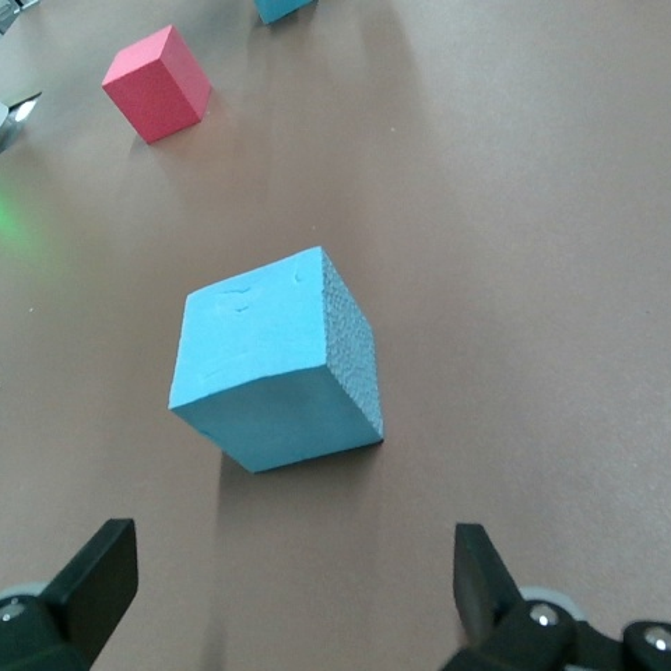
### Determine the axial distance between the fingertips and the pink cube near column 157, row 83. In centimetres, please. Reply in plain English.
The remaining forward travel before the fingers are even with the pink cube near column 157, row 83 is 30.7 centimetres.

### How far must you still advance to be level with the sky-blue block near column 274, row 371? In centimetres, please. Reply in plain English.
The approach-axis offset between the TCP and the sky-blue block near column 274, row 371 is 2.8 centimetres.

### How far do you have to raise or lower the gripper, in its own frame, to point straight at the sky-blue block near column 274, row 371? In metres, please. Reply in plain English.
The up/down offset of the sky-blue block near column 274, row 371 from the tool axis, in the gripper's frame, is 0.045 metres up.

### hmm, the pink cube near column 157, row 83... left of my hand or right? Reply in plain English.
The pink cube near column 157, row 83 is positioned to the gripper's left.

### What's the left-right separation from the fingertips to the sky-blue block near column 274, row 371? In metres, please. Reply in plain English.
For the fingers to line up with the sky-blue block near column 274, row 371, the hand should shift 0.010 metres left.

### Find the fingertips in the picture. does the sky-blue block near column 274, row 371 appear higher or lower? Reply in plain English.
In the picture, the sky-blue block near column 274, row 371 appears higher than the fingertips.

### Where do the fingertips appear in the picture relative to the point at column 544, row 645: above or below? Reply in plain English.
The fingertips appear above the point at column 544, row 645 in the picture.

